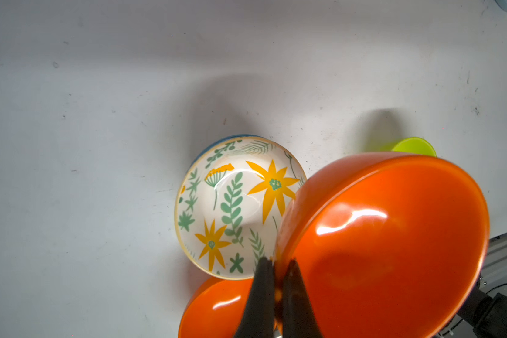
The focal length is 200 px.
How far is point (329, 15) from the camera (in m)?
0.283
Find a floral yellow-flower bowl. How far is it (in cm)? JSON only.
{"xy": [245, 177], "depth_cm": 22.5}
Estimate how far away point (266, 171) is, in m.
0.227
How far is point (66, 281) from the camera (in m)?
0.226
